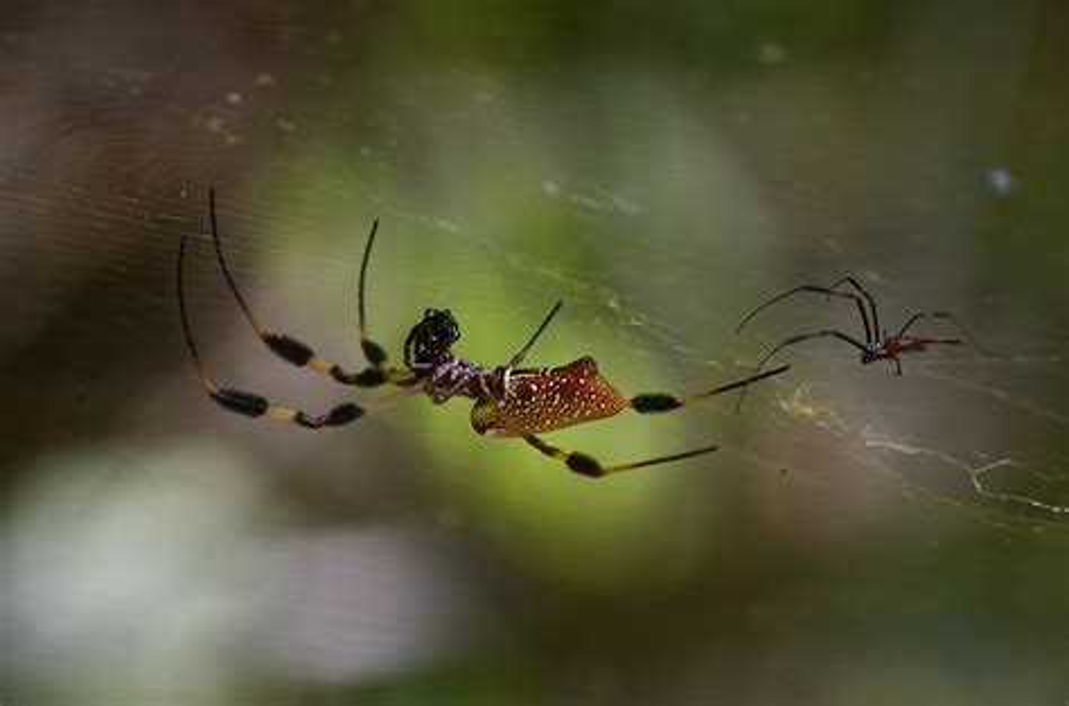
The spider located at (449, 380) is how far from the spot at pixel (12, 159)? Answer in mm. 128mm
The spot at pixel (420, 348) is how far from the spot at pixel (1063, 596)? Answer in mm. 170mm
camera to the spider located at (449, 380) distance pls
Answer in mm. 327mm
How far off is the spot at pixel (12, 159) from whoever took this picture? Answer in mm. 399mm
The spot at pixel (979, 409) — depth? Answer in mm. 363mm
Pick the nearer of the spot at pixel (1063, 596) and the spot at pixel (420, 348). the spot at pixel (420, 348)
